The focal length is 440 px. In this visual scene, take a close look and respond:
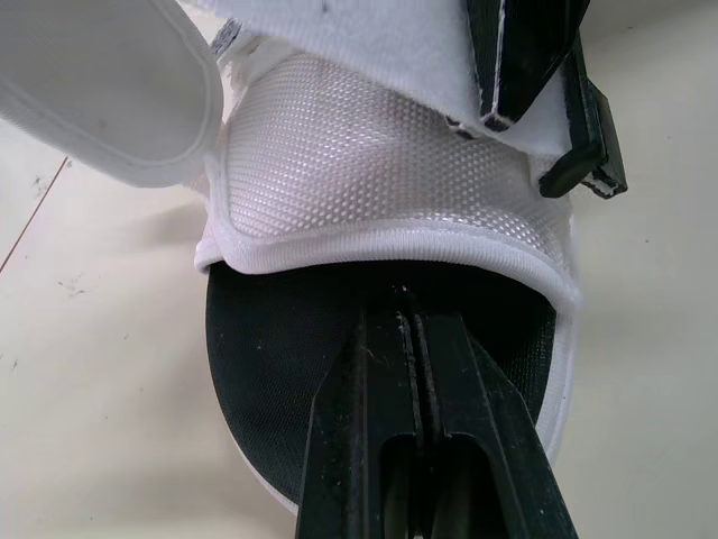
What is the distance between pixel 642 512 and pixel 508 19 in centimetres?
8.8

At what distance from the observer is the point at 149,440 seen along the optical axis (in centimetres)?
12.3

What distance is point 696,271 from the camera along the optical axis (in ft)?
0.333

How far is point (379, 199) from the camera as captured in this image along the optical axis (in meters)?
0.077

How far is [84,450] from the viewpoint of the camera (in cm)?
12.9

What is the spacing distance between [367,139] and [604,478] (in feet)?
0.262

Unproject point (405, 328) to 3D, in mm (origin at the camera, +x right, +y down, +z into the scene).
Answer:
(8, 10, 77)

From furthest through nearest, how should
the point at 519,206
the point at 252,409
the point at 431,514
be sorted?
the point at 252,409 > the point at 519,206 > the point at 431,514

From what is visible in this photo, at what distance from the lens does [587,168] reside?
2.95 inches

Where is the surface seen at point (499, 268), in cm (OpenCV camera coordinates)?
(2.4, 0.0, 7.7)

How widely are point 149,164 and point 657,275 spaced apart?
12.4 cm

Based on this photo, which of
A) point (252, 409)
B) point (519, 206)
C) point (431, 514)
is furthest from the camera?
point (252, 409)

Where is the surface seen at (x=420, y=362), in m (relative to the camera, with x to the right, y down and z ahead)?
(0.009, 0.015, 0.068)

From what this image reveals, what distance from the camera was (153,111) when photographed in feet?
0.331

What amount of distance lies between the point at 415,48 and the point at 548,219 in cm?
4.4

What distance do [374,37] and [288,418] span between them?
7.8cm

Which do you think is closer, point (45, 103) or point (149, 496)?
point (45, 103)

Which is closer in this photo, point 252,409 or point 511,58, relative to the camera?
point 511,58

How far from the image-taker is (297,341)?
0.346 feet

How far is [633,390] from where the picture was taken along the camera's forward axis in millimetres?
91

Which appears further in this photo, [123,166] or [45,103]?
[123,166]

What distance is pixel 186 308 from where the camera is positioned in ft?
0.486
